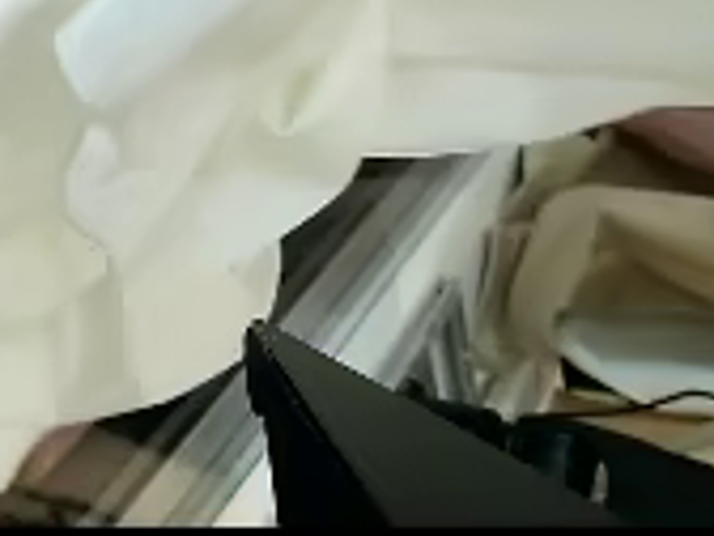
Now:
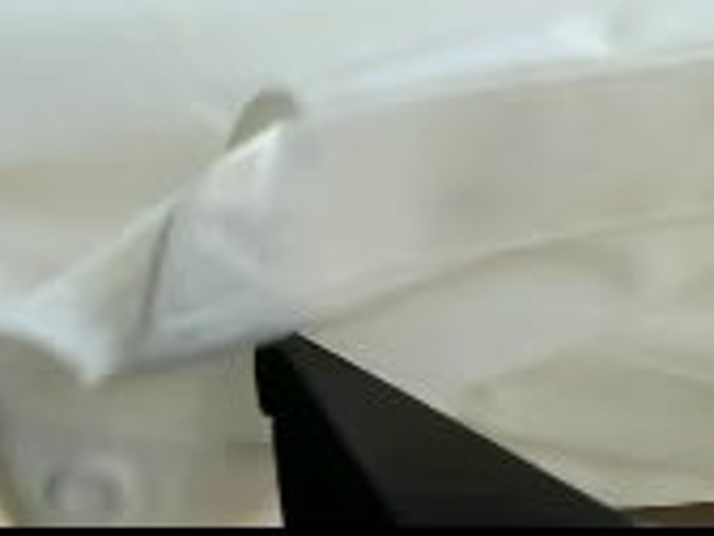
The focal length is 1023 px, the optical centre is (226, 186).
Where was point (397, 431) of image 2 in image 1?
on the gripper
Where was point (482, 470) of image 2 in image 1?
on the gripper
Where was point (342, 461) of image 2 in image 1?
on the gripper
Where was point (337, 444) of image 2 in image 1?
on the gripper
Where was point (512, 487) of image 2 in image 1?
on the gripper
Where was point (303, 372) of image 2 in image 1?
on the gripper
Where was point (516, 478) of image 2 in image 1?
on the gripper
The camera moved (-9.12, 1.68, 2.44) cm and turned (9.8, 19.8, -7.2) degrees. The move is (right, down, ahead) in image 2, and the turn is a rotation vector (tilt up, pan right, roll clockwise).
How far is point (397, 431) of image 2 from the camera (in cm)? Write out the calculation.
Same point in image 1: it moves with the camera, so can't triangulate
Estimated depth ≈ 12.1 cm
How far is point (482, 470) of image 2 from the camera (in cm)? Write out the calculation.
Same point in image 1: it moves with the camera, so can't triangulate
Estimated depth ≈ 11.2 cm
